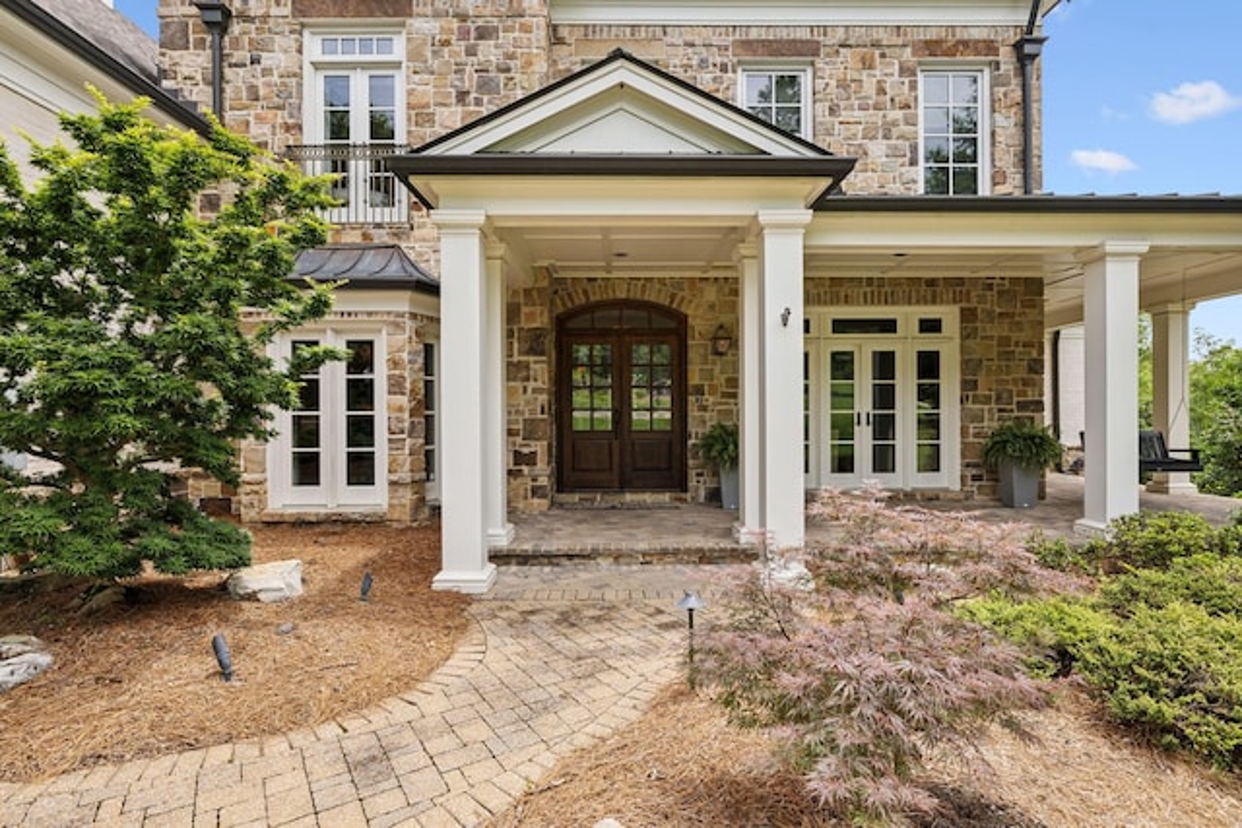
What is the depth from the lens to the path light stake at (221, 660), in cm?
310.4
